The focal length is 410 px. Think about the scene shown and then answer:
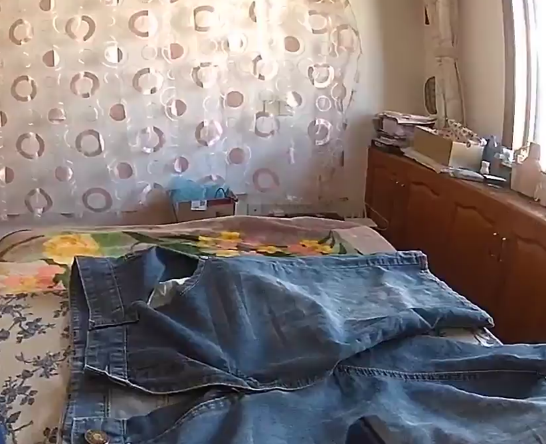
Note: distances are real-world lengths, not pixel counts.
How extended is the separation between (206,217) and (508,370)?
1757mm

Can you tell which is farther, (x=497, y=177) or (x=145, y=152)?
(x=145, y=152)

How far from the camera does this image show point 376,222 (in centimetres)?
244.1

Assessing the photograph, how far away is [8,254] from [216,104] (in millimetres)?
1343

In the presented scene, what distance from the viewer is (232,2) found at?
6.488ft

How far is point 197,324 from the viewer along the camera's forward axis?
1.357 feet

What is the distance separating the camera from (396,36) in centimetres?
230.2

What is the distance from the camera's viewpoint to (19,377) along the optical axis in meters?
0.326

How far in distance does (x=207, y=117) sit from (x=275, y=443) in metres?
2.036

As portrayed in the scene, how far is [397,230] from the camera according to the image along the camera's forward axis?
223.4 centimetres

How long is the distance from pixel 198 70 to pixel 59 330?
1.884m

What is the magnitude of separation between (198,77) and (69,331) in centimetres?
188.0

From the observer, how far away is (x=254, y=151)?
2.254 metres

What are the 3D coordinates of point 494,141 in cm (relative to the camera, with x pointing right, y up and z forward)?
(115.9, 45.6, 187.2)

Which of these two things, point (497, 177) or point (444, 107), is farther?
point (444, 107)

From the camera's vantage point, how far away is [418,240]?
2.048 metres

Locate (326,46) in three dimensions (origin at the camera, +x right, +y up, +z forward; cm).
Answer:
(34.4, 100.0, 217.5)

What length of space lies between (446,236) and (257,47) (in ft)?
4.377

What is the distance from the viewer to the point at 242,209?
2.315m

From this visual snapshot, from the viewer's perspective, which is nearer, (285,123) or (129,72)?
(129,72)

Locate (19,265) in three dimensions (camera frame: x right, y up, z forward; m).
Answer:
(-0.790, -0.114, 1.104)
